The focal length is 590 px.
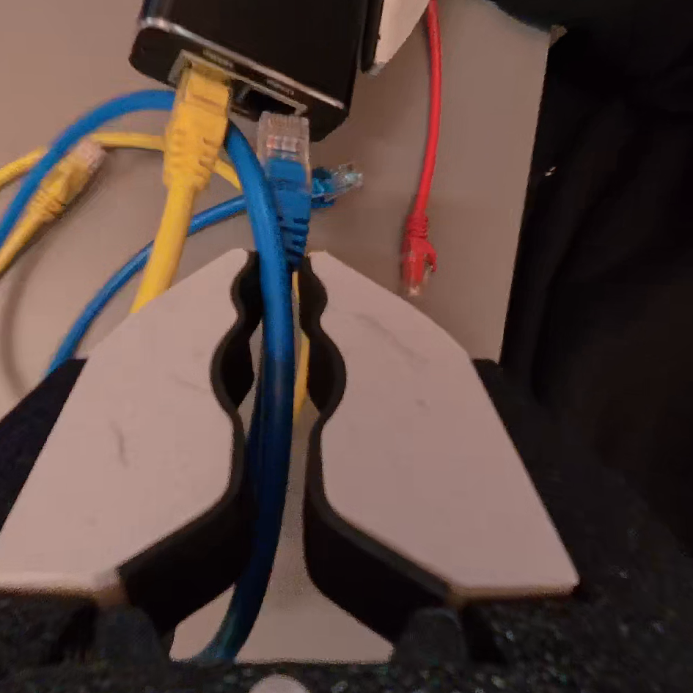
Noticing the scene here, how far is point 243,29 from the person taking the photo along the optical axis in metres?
0.123

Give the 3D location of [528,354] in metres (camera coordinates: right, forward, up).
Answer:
(0.094, 0.330, -0.002)

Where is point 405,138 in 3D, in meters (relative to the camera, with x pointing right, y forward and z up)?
(0.027, 0.285, 0.102)

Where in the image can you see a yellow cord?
(193, 124)

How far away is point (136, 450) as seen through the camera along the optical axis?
0.250 ft

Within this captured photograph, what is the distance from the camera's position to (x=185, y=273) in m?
0.259

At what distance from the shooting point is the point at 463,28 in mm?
291

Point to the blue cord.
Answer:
[273, 367]

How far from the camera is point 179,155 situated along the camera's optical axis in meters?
0.121

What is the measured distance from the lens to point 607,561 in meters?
0.070

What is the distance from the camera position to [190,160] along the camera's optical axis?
0.400 ft

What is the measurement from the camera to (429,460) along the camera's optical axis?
0.080 metres
